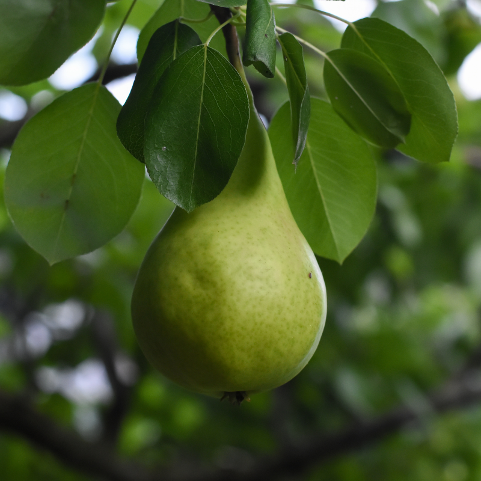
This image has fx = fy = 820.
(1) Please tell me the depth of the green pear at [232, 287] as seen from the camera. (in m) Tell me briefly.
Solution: Looking through the camera, the green pear at [232, 287] is about 0.255 m away.
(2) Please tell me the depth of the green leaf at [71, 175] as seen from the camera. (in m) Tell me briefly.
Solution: Looking through the camera, the green leaf at [71, 175] is about 0.305 m away.
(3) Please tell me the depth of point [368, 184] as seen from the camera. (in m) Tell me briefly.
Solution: Looking through the camera, point [368, 184] is about 0.313 m away.
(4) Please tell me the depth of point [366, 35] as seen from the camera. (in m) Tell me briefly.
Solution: Looking through the camera, point [366, 35] is about 0.297 m away.
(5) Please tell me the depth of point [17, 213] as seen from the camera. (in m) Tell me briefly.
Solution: Looking through the camera, point [17, 213] is about 0.297 m away.
